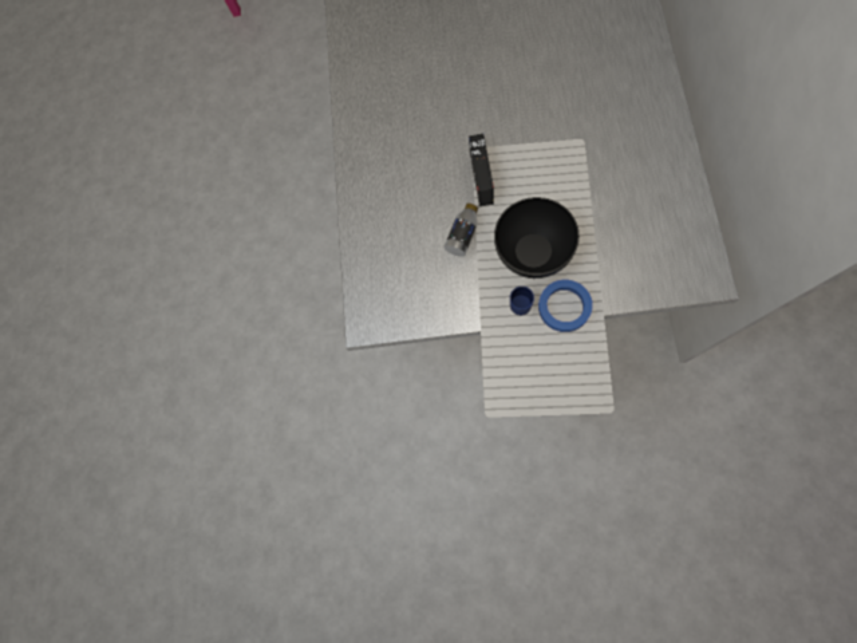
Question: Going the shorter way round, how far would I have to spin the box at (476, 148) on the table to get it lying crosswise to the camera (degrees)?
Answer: 82

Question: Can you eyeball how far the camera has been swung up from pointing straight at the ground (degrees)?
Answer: 16

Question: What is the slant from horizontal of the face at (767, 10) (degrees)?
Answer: 90

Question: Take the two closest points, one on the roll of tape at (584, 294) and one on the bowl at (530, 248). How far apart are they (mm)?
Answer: 18

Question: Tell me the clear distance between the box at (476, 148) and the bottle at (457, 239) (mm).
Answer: 15

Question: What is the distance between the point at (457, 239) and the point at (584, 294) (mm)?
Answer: 293

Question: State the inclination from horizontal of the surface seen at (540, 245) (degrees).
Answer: 1

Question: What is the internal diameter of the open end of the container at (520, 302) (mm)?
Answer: 47

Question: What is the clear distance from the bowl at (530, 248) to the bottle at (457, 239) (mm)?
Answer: 55

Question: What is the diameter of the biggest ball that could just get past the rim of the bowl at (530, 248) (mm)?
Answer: 167

